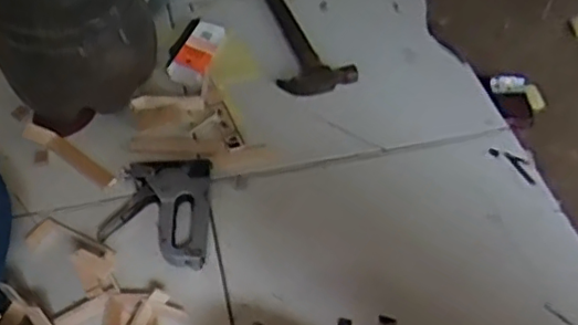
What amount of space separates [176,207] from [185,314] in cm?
14.3

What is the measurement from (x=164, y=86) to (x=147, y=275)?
315mm

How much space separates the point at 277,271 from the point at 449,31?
2.442 feet

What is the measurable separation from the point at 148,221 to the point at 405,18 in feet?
1.636

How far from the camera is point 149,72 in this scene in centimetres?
94.2

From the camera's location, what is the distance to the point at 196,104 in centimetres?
92.6

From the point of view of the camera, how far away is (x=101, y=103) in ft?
2.936

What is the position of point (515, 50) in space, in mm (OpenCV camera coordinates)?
(352, -177, 1173)

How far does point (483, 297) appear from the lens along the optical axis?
761mm

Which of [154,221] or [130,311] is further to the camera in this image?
[154,221]

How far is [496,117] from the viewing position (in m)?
0.926

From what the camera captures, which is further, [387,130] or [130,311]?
[387,130]

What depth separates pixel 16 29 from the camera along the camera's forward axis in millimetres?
758

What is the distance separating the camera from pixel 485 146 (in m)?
0.896

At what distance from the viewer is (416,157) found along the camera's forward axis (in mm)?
877

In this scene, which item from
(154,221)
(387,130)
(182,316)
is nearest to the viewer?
(182,316)

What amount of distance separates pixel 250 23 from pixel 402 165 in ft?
1.121

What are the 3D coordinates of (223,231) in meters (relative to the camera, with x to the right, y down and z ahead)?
(-0.079, 0.083, 0.799)

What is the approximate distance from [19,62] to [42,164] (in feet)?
0.460

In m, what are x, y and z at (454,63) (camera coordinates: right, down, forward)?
(0.216, -0.131, 0.969)

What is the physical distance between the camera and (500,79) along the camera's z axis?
1.090 m

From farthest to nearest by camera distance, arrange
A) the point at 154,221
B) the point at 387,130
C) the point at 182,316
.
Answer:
1. the point at 387,130
2. the point at 154,221
3. the point at 182,316

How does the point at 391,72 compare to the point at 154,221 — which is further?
the point at 391,72
